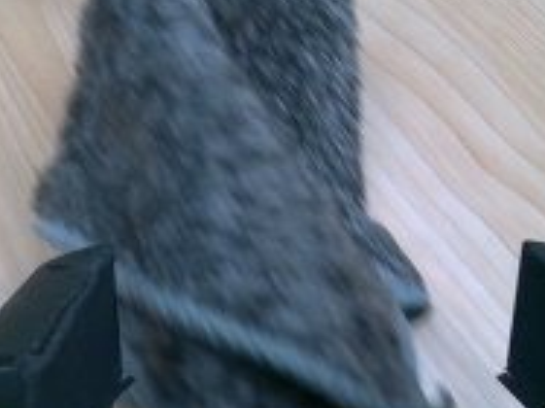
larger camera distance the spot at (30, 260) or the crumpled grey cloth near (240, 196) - The spot at (30, 260)
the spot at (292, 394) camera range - 125 millimeters
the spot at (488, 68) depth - 227 millimeters
